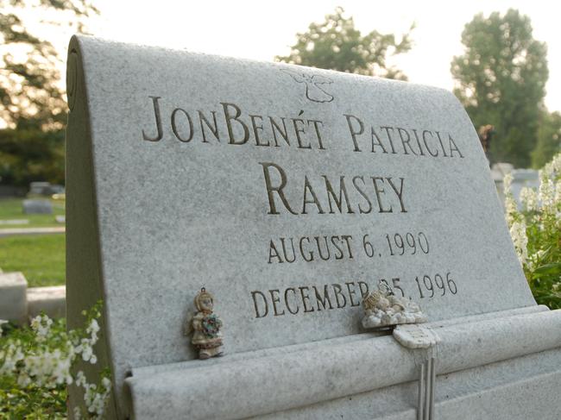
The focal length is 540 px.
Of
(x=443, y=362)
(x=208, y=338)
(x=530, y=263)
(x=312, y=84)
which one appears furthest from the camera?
(x=530, y=263)

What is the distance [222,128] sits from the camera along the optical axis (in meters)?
2.83

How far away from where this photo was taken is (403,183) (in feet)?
11.2

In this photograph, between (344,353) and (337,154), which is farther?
(337,154)

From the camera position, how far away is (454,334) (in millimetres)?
2818

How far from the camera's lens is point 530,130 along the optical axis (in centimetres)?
4538

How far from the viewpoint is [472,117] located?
154 ft

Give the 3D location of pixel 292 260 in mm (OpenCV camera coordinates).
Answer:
(60, 261, 2791)

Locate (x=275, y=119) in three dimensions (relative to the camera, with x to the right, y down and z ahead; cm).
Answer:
(-3, -51, 305)

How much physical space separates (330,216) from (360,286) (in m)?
0.41

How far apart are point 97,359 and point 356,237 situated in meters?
1.48

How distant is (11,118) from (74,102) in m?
9.13

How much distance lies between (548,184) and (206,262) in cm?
373

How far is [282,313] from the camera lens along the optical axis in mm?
2650

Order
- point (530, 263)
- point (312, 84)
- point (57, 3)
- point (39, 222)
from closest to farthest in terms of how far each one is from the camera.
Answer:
point (312, 84) → point (530, 263) → point (57, 3) → point (39, 222)

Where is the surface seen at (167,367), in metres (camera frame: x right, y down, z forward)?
(-0.46, 0.64, 2.21)

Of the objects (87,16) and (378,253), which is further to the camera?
(87,16)

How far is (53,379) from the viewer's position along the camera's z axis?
2082 mm

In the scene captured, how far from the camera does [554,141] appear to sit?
4012 centimetres

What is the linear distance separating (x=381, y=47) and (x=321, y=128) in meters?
16.9

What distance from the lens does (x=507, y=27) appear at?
46.7 meters

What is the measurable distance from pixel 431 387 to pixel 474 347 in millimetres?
363

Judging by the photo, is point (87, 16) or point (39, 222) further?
point (39, 222)
